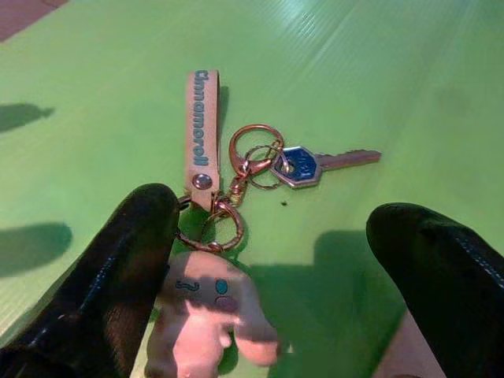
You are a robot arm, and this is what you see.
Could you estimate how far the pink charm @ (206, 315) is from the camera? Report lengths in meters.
0.088 m
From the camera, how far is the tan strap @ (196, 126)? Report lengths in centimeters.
13.2 cm
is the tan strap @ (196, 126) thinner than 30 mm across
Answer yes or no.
Yes
